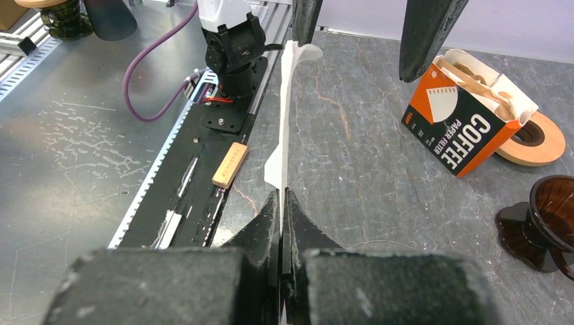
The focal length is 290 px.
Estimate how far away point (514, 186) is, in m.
0.447
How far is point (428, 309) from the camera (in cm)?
3.0
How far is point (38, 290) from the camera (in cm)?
36.4
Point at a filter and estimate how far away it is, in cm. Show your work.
Pixel: (443, 96)
Endpoints: (441, 87), (446, 118)
Span in pixels = sqrt((446 - 441)**2 + (118 - 87)**2) = 31 px
True span ~ 4.6 cm
Depth = focal length * true span / span in pixels = 290 * 4.6 / 31 = 43.0 cm
